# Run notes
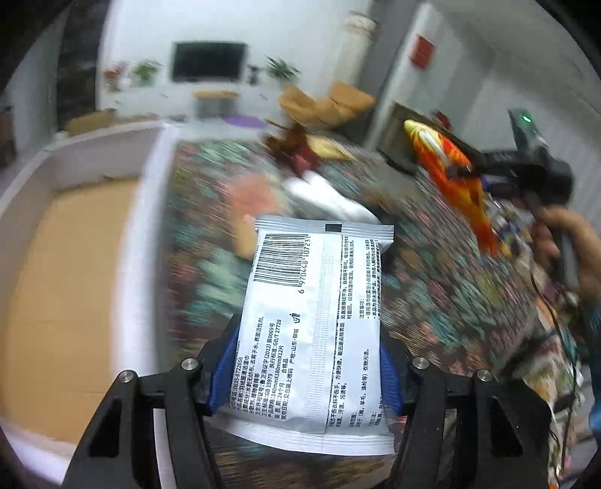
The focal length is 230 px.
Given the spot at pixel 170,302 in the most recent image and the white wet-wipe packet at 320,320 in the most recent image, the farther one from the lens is the spot at pixel 170,302 in the most recent image.
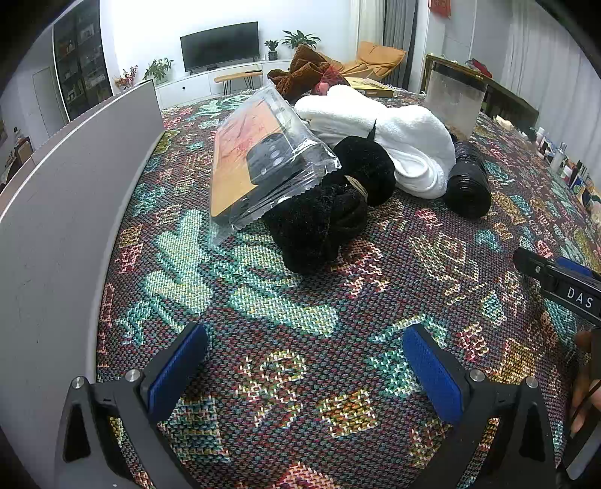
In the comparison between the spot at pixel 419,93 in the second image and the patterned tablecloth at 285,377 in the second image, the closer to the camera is the patterned tablecloth at 285,377 in the second image.
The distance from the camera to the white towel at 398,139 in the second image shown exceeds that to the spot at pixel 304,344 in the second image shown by 43 mm.
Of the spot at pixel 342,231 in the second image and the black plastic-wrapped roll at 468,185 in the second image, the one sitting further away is the black plastic-wrapped roll at 468,185 in the second image.
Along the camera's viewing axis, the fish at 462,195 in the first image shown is 247 mm out.
